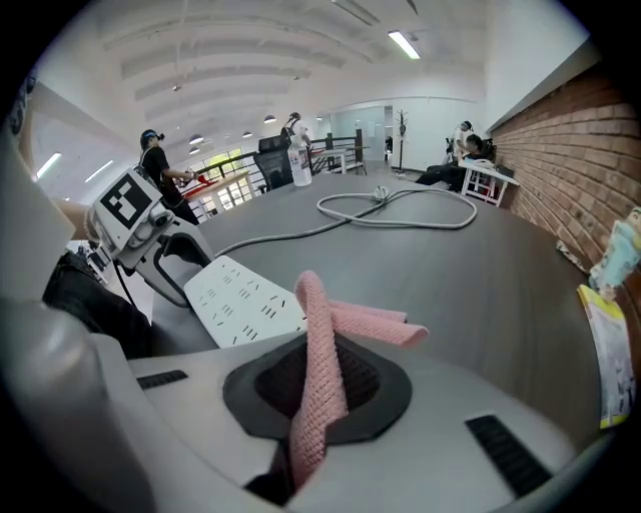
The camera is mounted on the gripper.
### How far away does the strip at x=245, y=299 sit from the point where this was shot? (Unit: centimeters) A rough figure will do. Tell me briefly.
Maybe 15cm.

### the depth at the cloth at x=324, y=361? (Unit: centimeters) A rough figure will do. Tell me briefly.
Roughly 7cm from the viewpoint.

### Find the depth of the point at x=317, y=176. (Unit: centimeters) A rough figure will do. Answer in a sentence.
The depth is 71cm.

### If I drew a straight line from the cloth at x=324, y=361 to the strip at x=245, y=299, how long would it be? (Unit: centimeters) A rough figure will do. Tell me briefly.
roughly 12cm

### Could you estimate how far the point at x=423, y=152 is from the camera? (Unit: centimeters) A rough figure will do. Answer in a sentence.
The depth is 343cm.

### the depth at the point at x=354, y=182? (Unit: centimeters) A rough figure will do. Answer in a sentence.
Its depth is about 55cm.

### Is the point at x=252, y=307 or the point at x=231, y=194 the nearer one? Tell me briefly.
The point at x=252, y=307, I think.

